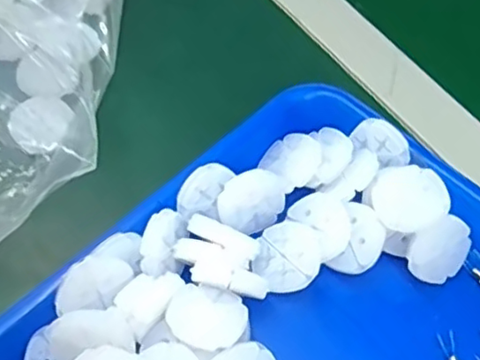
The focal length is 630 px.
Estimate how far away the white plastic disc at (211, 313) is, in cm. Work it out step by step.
Opposite edges: (164, 317), (248, 317)
Physical size ≈ 3.9 cm
Apparent size = 248 - 164 = 84 px
Depth = focal length × physical size / apparent size = 630 × 3.9 / 84 = 29.2 cm
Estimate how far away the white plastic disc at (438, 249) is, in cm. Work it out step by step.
Opposite edges: (443, 217), (443, 283)
Physical size ≈ 3.3 cm
Apparent size = 283 - 217 = 66 px
Depth = focal length × physical size / apparent size = 630 × 3.3 / 66 = 31.5 cm
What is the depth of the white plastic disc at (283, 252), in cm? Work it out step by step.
Opposite edges: (285, 219), (285, 293)
Physical size ≈ 3.7 cm
Apparent size = 293 - 219 = 74 px
Depth = focal length × physical size / apparent size = 630 × 3.7 / 74 = 31.5 cm
